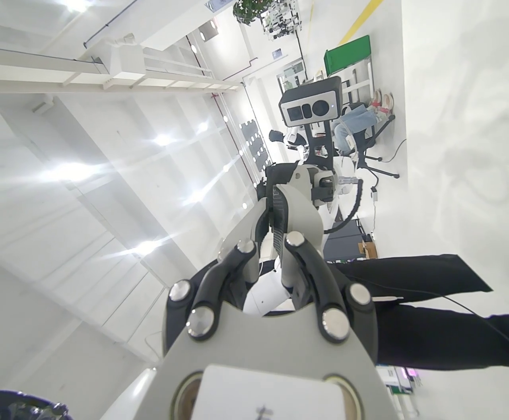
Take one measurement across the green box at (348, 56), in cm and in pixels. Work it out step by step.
True span ~ 22.4 cm
Edges: (342, 45), (352, 64)
Apparent span = sqrt((352 - 342)**2 + (64 - 45)**2) = 21 px
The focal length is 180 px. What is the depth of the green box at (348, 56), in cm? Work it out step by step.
Depth = focal length * true span / apparent span = 180 * 22.4 / 21 = 192.0 cm
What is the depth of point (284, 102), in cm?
20.2
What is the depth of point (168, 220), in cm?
466.2
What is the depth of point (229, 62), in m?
6.136
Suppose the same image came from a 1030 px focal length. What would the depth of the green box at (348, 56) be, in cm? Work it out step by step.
Depth = focal length * true span / apparent span = 1030 * 22.4 / 21 = 1098.7 cm
